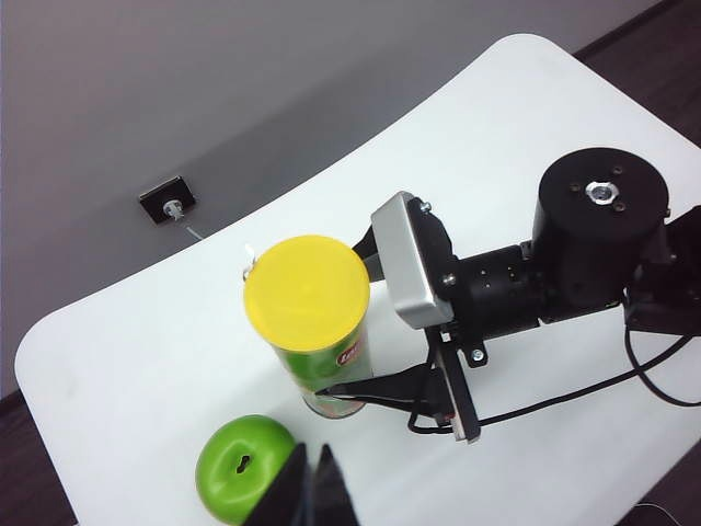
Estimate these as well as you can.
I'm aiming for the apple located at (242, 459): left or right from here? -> left
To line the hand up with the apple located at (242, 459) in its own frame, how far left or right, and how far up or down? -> 3.1 in left; 8.8 in down
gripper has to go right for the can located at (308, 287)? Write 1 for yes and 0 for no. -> 0
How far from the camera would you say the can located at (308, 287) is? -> 10.8 in
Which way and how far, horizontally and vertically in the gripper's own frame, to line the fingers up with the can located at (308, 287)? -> 0.8 in left; 2.6 in down
